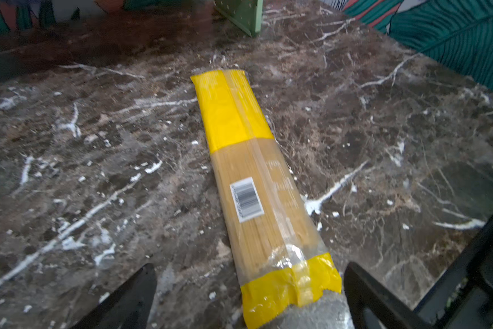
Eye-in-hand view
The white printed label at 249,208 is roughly 25mm across.
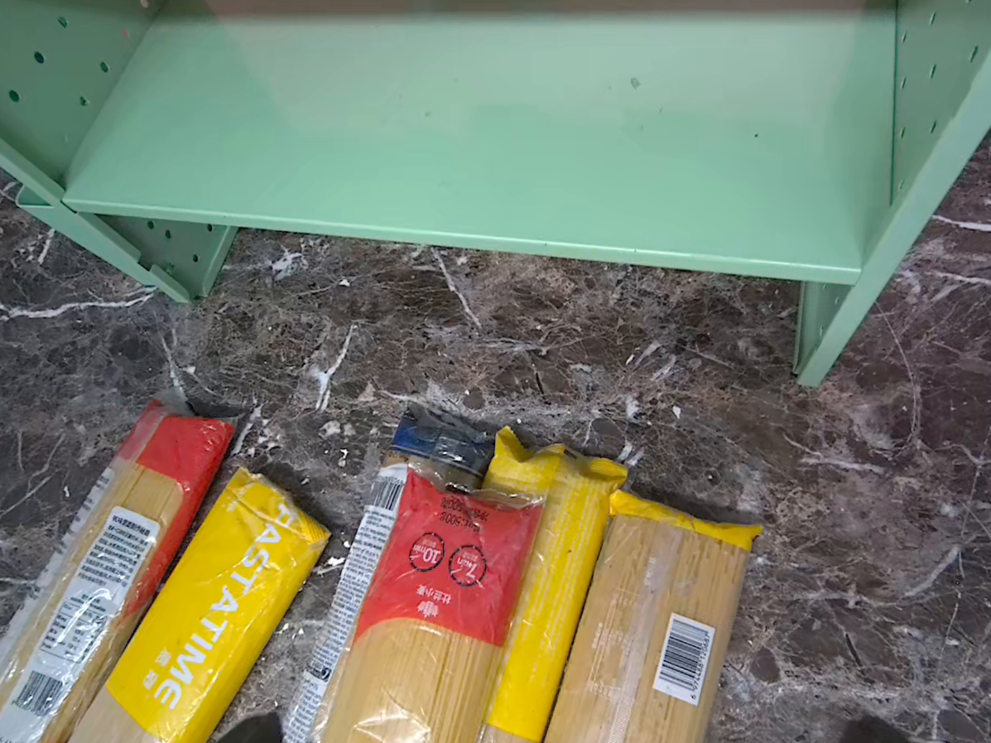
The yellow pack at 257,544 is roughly 79mm across.
